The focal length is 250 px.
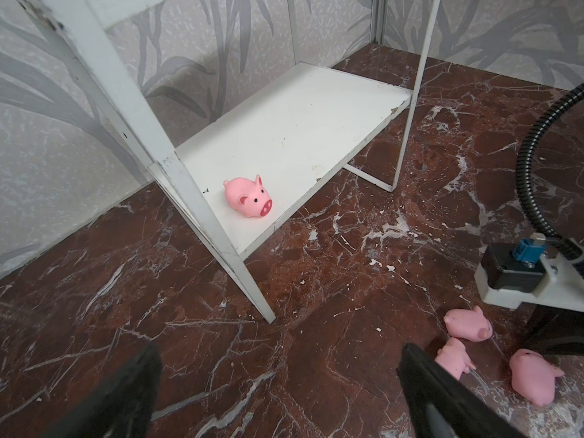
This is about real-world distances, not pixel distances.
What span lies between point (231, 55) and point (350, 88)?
1.234ft

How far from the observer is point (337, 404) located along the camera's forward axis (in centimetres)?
28.1

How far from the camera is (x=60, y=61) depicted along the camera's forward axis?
396 mm

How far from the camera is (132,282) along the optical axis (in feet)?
1.360

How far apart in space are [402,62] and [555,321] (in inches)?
25.31

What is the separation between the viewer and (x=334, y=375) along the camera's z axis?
0.296m

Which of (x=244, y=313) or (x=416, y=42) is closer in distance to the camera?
(x=244, y=313)

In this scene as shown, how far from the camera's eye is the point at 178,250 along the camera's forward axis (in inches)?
17.19

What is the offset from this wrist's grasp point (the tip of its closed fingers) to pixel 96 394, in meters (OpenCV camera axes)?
(-0.050, -0.004, -0.028)

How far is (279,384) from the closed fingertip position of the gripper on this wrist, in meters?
0.247

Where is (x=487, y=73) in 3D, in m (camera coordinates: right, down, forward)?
(0.440, -0.308, 0.577)

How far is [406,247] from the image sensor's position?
37.2cm

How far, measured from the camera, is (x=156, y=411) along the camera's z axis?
0.988 ft

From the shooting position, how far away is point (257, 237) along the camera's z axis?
0.225 meters

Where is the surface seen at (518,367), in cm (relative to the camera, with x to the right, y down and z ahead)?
(23.0, 14.2, 26.3)

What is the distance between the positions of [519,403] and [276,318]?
268mm

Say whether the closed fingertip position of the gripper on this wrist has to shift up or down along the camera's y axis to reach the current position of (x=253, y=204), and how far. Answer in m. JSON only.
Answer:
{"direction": "up", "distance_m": 0.062}

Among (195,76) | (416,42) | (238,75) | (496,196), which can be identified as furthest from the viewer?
(416,42)

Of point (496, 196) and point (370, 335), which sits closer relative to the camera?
point (370, 335)

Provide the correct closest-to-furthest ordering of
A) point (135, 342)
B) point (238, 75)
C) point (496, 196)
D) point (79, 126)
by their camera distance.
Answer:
point (135, 342) < point (496, 196) < point (79, 126) < point (238, 75)

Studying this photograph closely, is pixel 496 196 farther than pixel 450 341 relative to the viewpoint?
Yes

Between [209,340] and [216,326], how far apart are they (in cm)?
1.9

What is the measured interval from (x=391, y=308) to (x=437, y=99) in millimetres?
461

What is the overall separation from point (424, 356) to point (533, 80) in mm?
795

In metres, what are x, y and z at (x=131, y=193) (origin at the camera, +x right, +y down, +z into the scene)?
(-0.383, -0.056, 0.565)

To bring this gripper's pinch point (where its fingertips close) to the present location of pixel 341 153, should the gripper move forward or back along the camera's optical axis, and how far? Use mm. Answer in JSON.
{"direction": "forward", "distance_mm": 173}

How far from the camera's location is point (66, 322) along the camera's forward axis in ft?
1.282
